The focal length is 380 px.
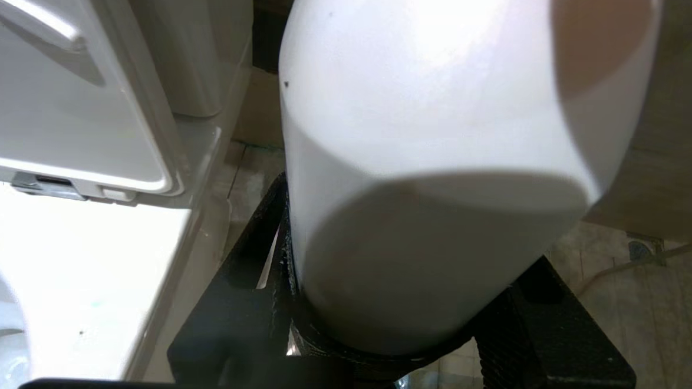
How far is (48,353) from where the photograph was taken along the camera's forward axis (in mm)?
280

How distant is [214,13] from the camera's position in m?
0.309

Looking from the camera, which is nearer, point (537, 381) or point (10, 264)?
point (537, 381)

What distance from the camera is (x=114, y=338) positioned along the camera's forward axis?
29.3 centimetres

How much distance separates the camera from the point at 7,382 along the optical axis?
0.399m

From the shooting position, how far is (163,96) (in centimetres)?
26.9

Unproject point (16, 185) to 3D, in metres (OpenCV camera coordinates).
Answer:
(-0.275, -0.007, 0.312)

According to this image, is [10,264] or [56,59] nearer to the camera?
[56,59]

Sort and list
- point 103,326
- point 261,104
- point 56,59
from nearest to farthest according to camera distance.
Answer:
point 56,59, point 103,326, point 261,104

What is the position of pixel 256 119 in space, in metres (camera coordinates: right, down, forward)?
(-0.192, -0.164, 0.820)

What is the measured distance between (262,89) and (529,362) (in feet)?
2.395

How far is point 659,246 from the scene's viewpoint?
0.925 meters

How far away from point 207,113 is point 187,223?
11.0cm

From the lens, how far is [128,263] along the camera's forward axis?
318 mm

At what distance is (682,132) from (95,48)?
78.3cm

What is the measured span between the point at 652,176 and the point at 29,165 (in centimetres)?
93.1

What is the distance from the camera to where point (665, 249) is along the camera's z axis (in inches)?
36.42

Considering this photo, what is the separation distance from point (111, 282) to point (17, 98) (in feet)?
0.501

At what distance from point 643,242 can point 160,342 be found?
107.8cm

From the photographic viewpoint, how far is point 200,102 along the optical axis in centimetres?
35.2

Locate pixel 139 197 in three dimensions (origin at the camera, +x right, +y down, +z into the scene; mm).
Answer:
(-186, 2, 340)

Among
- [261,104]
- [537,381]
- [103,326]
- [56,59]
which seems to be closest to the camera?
[537,381]
